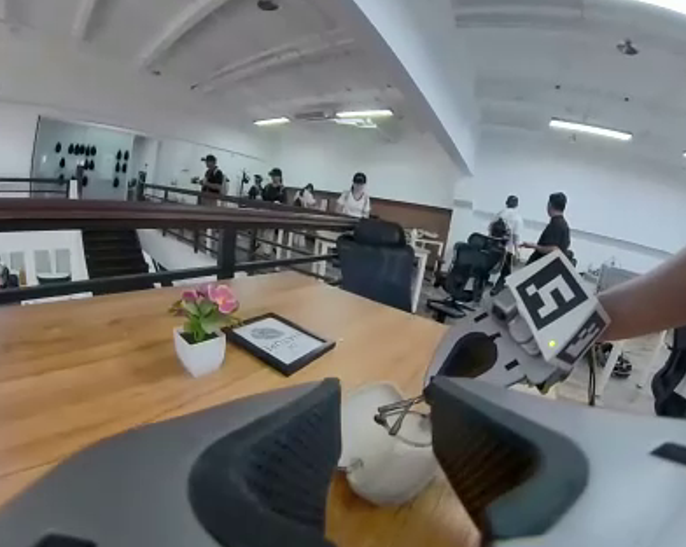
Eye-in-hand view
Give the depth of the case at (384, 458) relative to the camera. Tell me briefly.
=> Estimated at 0.29 m.
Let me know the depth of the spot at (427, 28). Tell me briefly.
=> Close to 1.58 m.
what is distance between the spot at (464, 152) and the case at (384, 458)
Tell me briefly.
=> About 3.97 m.
